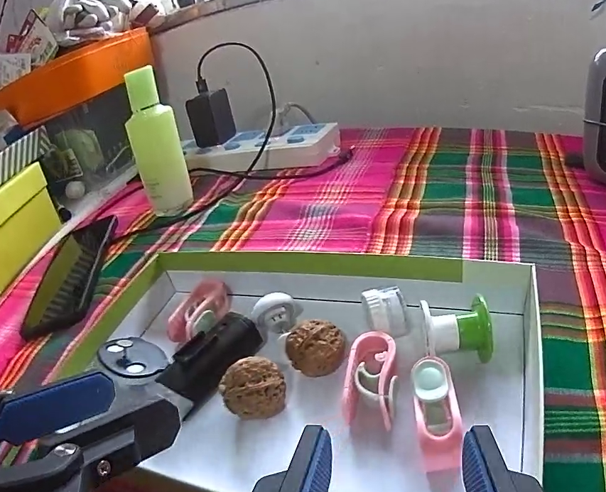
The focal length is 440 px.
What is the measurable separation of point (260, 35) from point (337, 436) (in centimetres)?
60.3

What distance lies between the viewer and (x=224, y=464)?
0.183 meters

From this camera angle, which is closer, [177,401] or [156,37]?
[177,401]

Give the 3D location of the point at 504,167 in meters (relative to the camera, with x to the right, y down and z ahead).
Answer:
(0.192, -0.084, 0.392)

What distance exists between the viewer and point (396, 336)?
208mm

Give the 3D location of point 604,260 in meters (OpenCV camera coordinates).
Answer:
(0.200, 0.002, 0.243)

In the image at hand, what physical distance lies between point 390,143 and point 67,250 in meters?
0.371

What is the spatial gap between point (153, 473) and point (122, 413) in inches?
1.61

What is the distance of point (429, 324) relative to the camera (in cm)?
18.5

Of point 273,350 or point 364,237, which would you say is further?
point 364,237

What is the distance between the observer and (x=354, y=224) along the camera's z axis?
33.5 centimetres

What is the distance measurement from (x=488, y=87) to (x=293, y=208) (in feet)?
1.158

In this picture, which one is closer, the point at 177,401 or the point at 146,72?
the point at 177,401

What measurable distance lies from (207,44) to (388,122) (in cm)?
32.1

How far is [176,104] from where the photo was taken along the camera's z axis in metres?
0.723

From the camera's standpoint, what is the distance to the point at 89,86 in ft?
1.780

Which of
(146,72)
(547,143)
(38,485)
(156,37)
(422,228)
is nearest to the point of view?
(38,485)

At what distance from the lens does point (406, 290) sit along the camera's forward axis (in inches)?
9.36

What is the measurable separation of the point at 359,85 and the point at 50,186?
51.4 cm

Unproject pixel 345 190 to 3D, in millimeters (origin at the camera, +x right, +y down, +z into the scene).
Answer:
(37, -51, 396)

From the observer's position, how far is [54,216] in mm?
522

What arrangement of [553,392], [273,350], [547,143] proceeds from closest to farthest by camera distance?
[553,392], [273,350], [547,143]

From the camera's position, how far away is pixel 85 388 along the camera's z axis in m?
0.159
